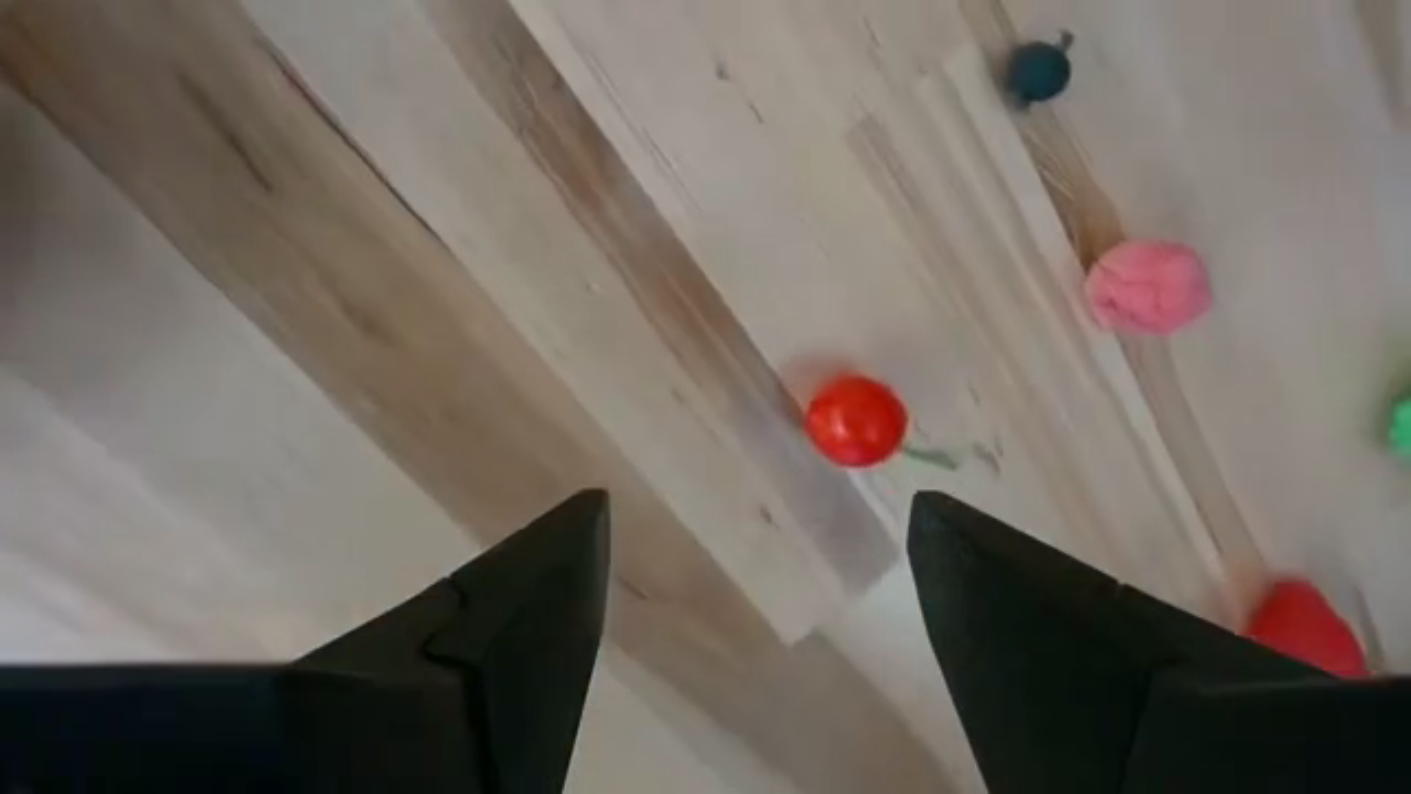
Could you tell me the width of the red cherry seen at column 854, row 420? about 0.024 m
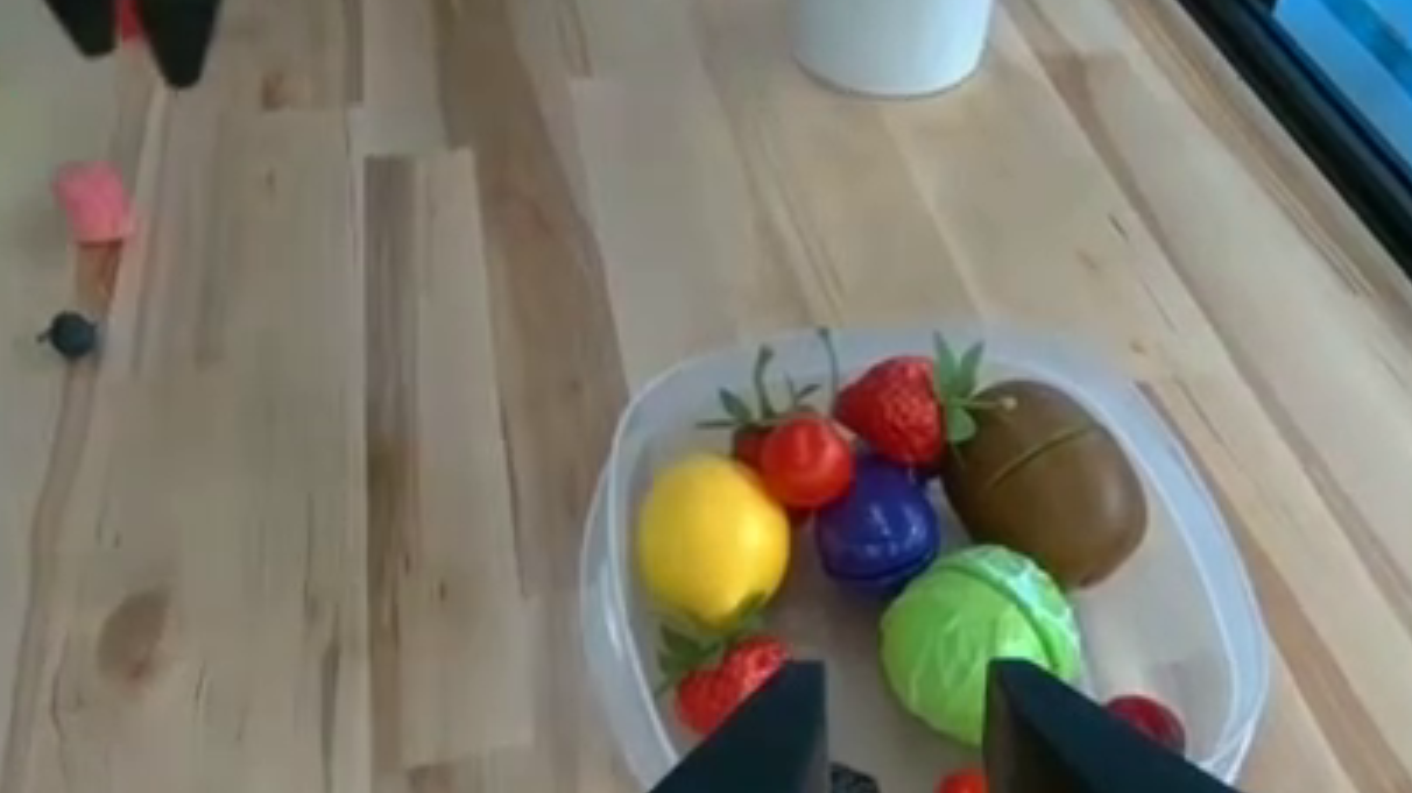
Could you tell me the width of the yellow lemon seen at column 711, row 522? about 0.042 m
